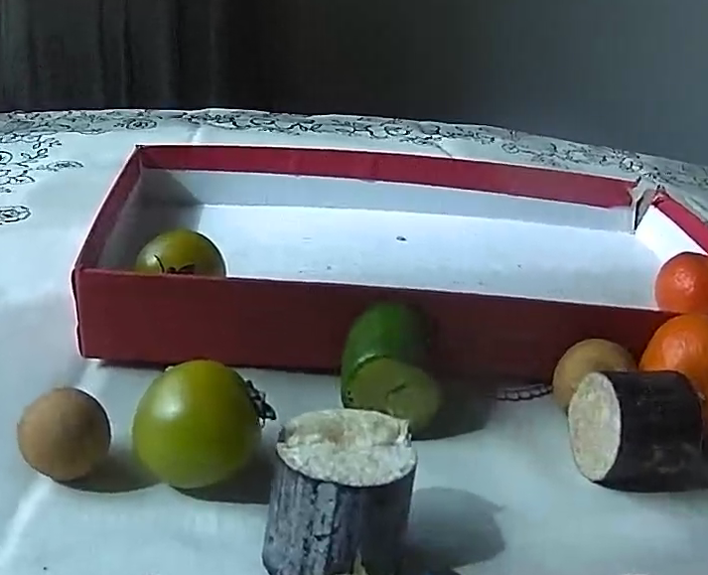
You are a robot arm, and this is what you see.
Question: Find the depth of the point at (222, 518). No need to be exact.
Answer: About 180 millimeters.

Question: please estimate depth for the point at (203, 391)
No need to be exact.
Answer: About 184 millimeters.

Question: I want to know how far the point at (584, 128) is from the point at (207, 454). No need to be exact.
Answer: About 1219 millimeters.

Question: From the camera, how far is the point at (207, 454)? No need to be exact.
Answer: About 180 millimeters.

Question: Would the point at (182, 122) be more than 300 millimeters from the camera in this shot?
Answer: Yes.

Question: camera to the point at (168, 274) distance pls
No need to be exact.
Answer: About 230 millimeters.

